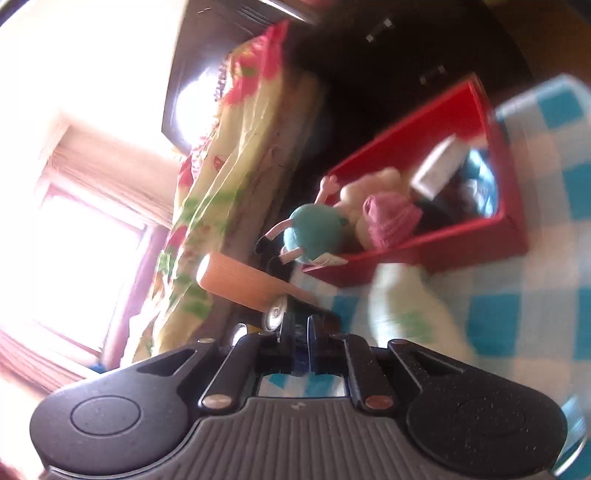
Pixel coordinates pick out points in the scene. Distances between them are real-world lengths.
From the spot at pixel <506, 174> to the spot at pixel <336, 228> it is 196 millimeters.
The spot at pixel <506, 174> is at a depth of 166 millimeters.
The spot at pixel <285, 100> lies at roughly 645 millimeters from the camera.
The real-world distance between the spot at pixel <92, 234> and the spot at pixel <100, 185> is approximately 522 millimeters.
Along the camera's viewing axis, the spot at pixel <216, 151> is 782 millimeters out.
The spot at pixel <336, 228> appears at a camera distance of 315 millimeters.
